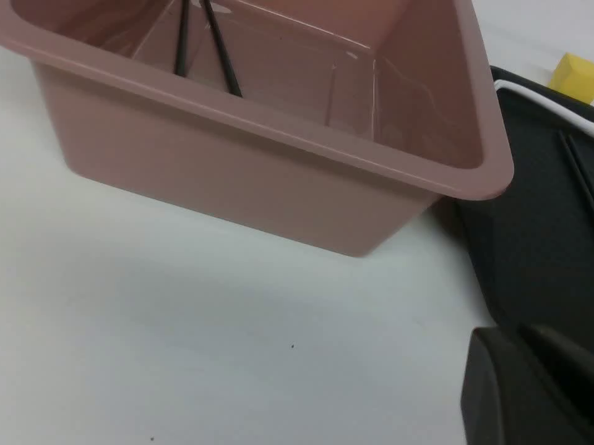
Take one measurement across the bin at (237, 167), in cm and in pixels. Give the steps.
Physical size ≈ 20.1 cm
Edges: (54, 128), (503, 128)
Size in pixels = 503 − 54 = 449 px
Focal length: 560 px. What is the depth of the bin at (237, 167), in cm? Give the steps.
Distance from the camera = focal length × physical size / size in pixels = 560 × 20.1 / 449 = 25.1 cm
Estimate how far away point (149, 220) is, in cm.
27.0
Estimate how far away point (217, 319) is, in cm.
24.4
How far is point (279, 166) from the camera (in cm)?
23.5
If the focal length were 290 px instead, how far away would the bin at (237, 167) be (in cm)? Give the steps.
Distance from the camera = focal length × physical size / size in pixels = 290 × 20.1 / 449 = 13.0 cm
